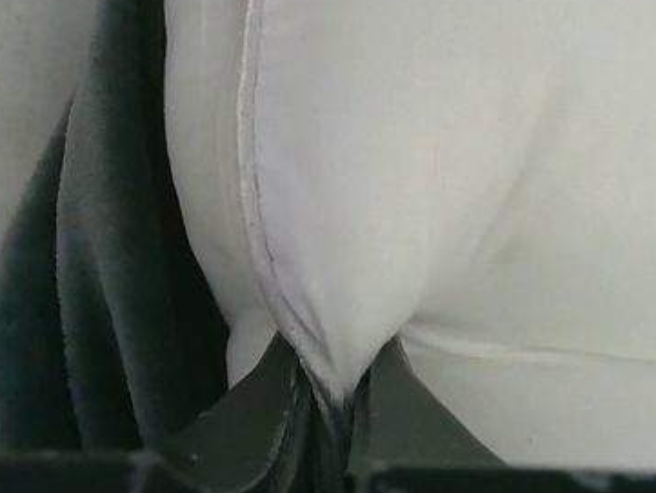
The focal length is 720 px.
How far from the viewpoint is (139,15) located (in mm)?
182

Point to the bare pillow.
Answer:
(527, 126)

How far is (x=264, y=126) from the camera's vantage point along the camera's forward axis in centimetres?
12.7

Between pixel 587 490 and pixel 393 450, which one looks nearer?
pixel 587 490

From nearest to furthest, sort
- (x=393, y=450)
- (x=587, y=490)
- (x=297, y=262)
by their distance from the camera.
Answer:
(x=587, y=490)
(x=393, y=450)
(x=297, y=262)

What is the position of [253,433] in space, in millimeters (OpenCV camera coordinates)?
(-9, 22, 84)

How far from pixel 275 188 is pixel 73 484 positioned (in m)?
0.089

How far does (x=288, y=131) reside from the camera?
0.128 m

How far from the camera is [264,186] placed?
0.391 feet

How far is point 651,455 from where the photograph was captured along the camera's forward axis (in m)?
0.192

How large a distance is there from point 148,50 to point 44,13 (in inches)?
4.91

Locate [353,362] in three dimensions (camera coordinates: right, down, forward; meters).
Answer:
(0.004, 0.018, 0.110)

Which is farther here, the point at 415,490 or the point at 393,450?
the point at 393,450

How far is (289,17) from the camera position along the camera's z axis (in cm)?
14.2

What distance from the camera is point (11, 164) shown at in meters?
0.273

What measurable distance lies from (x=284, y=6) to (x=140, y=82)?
0.054 metres

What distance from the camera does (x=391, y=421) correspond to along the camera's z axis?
8.7 centimetres

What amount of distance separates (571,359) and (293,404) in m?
0.119
